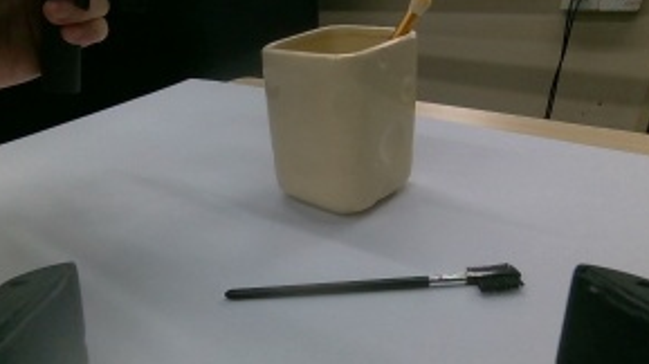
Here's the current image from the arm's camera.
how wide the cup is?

About 9.7 cm.

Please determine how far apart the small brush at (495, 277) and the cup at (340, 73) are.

About 14.4 cm.

